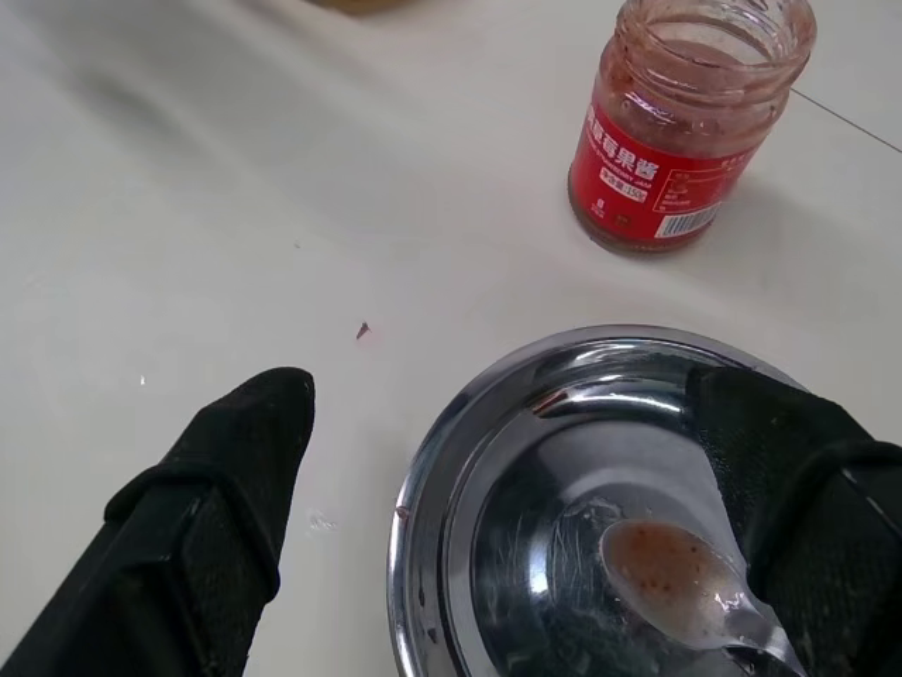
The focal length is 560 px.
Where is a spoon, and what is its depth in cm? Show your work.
Position in the image: (675, 571)
Opposite edges: (673, 638), (734, 569)
Apparent span = √((734 − 673)² + (638 − 569)²) = 92 px
Real span ≈ 2.7 cm
Distance = focal length × real span ÷ apparent span = 560 × 2.7 ÷ 92 = 16.4 cm
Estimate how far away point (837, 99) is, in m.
0.26
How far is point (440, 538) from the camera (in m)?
0.16
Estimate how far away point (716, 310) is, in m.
0.21
